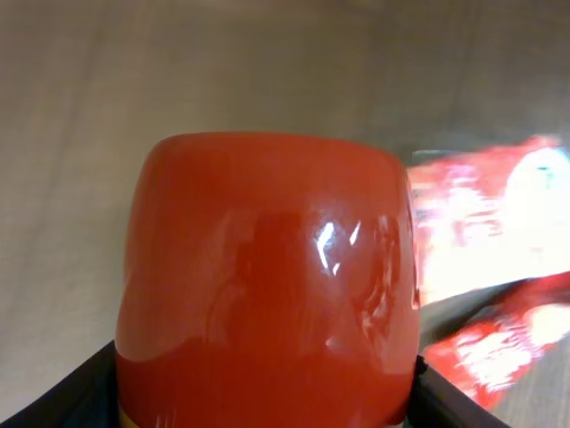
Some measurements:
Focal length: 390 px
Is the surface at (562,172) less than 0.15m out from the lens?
nope

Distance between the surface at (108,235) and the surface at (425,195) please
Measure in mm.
154mm

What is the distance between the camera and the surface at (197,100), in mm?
192mm

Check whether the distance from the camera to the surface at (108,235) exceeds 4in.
yep

